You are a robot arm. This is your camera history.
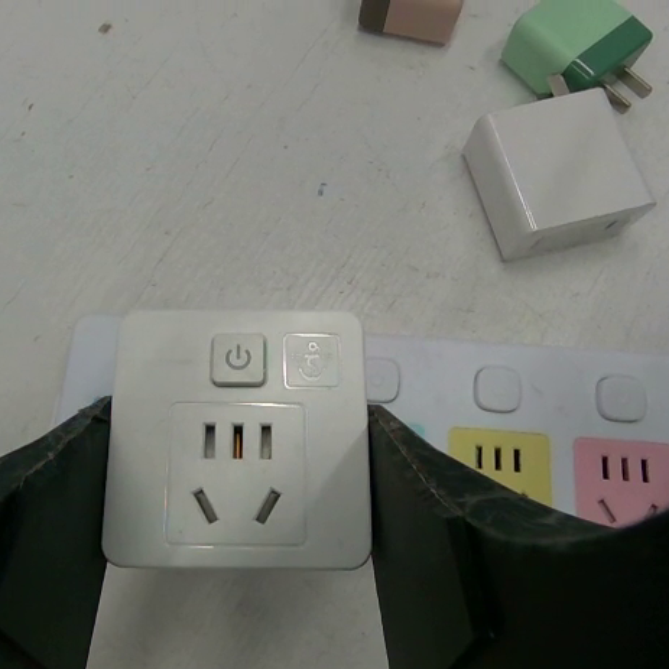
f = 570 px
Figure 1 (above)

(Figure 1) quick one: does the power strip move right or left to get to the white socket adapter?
left

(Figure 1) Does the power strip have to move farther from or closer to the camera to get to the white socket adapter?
closer

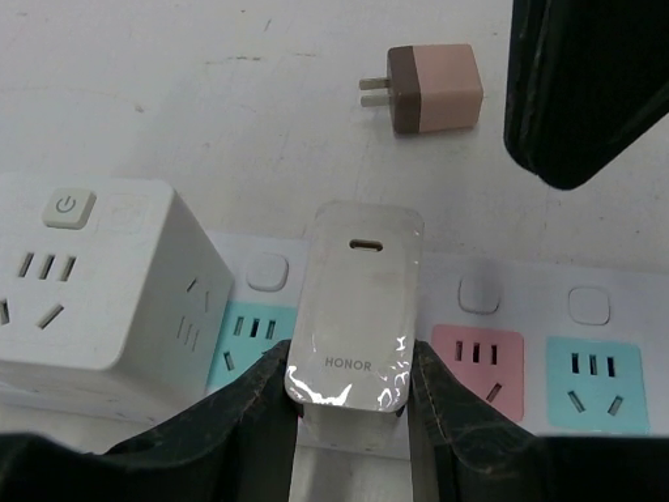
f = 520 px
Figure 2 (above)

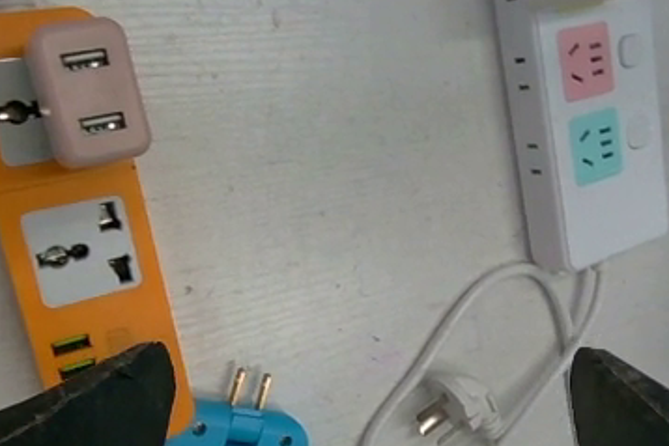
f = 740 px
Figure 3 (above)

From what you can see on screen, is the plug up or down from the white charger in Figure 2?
up

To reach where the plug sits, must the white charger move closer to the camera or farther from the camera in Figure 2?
farther

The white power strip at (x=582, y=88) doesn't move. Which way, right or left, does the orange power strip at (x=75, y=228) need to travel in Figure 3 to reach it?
right

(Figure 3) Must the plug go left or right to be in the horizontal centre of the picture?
right

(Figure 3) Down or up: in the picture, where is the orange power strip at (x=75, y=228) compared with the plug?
down

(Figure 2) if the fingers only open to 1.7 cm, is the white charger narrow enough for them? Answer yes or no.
no

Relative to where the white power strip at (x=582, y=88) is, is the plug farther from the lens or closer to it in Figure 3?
closer

